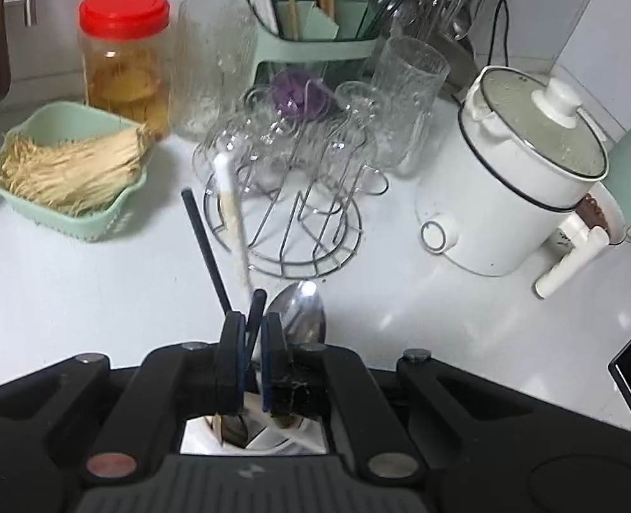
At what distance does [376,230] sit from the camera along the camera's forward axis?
53.8cm

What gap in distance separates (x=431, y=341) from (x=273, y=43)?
346mm

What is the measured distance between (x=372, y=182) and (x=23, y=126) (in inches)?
15.83

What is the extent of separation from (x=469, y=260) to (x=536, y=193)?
0.396 feet

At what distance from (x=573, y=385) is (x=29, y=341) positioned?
22.37 inches

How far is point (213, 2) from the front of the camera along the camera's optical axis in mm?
447

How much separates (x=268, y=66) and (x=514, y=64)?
652 mm

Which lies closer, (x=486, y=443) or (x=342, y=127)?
(x=486, y=443)

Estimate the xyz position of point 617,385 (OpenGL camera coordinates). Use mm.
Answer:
(391, -171, -513)

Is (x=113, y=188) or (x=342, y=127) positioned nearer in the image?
(x=113, y=188)

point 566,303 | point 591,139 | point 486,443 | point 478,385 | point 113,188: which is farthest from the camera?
point 566,303

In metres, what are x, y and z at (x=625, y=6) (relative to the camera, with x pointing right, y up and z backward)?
(0.684, 0.498, -0.759)

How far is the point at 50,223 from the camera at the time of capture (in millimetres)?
386

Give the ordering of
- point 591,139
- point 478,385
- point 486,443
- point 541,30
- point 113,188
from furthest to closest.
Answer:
point 541,30 → point 591,139 → point 113,188 → point 478,385 → point 486,443

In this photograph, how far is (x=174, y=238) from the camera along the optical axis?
0.453m

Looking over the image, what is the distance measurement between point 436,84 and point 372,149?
0.340 ft

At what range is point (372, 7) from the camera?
53.9cm

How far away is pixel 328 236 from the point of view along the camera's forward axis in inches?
20.05

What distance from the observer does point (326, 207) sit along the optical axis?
0.533 meters

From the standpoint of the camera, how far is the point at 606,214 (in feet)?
2.009

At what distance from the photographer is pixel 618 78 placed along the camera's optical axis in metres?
0.844

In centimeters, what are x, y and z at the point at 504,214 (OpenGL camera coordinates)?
(19.2, 3.9, -45.9)

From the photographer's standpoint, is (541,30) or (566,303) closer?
(566,303)
